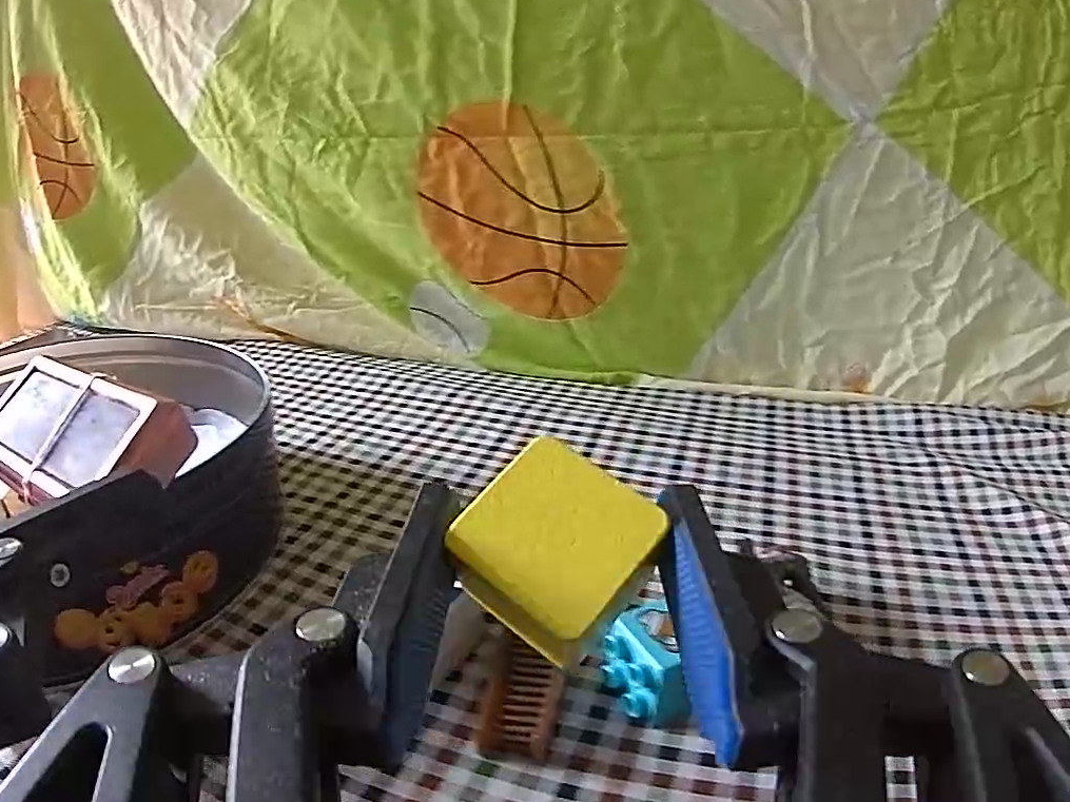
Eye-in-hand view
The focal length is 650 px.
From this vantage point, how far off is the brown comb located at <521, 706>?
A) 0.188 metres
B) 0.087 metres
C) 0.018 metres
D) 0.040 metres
A)
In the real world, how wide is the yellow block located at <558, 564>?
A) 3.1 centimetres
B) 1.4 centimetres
A)
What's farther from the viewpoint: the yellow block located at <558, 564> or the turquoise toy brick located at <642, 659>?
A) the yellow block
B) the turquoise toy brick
B)
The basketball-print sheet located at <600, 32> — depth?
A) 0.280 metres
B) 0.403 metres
B)
